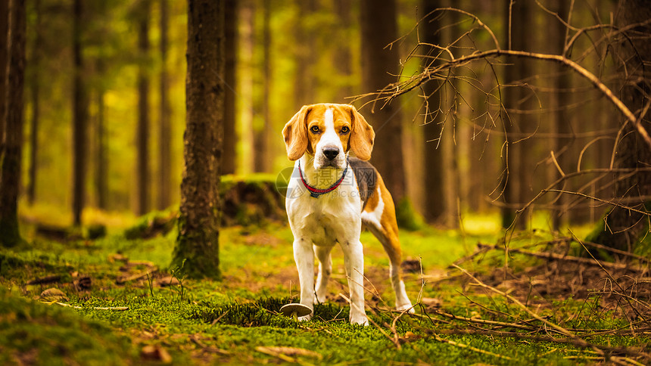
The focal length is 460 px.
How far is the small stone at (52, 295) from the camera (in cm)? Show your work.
Edges: (39, 296), (67, 296)
Real span: about 26.6 cm
Span in pixels = 67 - 39 = 28 px
Distance = focal length * real span / span in pixels = 460 * 26.6 / 28 = 437.0 cm
